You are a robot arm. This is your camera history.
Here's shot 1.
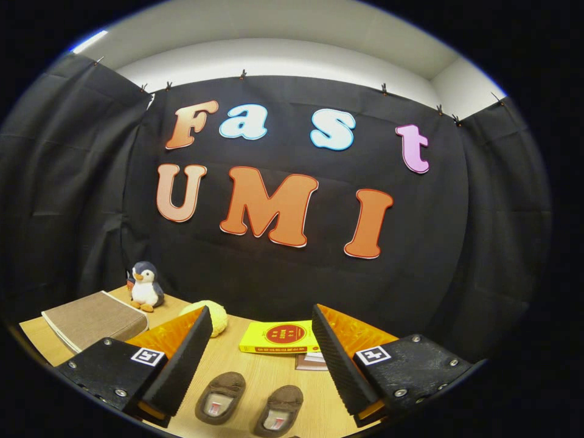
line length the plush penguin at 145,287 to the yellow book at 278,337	55 centimeters
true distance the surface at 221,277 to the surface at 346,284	56 centimeters
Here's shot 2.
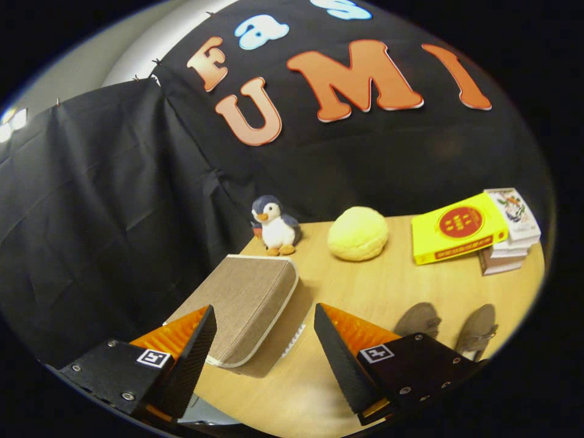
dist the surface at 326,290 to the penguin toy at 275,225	31 centimeters
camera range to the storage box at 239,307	30 centimeters
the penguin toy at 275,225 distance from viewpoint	68 centimeters
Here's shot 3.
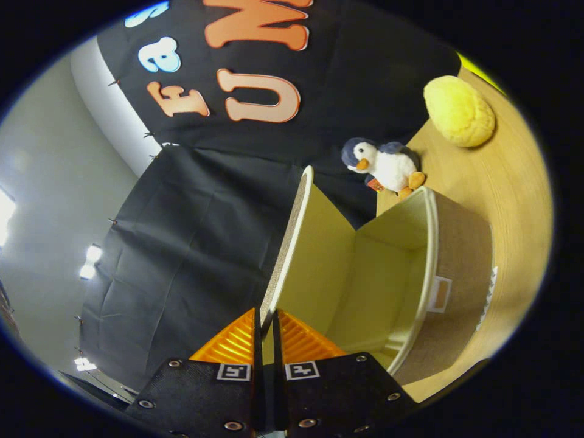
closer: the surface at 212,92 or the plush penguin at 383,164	The plush penguin at 383,164
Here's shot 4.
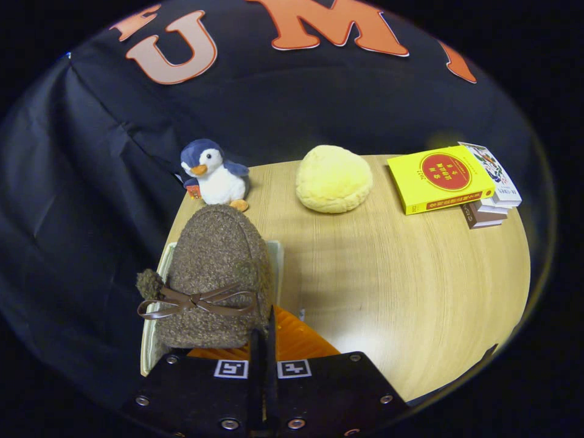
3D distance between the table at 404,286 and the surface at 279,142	61 centimeters
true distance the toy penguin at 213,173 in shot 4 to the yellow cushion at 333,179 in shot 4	27 centimeters
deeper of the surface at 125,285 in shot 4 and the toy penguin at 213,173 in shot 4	The surface at 125,285 in shot 4
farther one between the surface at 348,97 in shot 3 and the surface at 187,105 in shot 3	The surface at 187,105 in shot 3
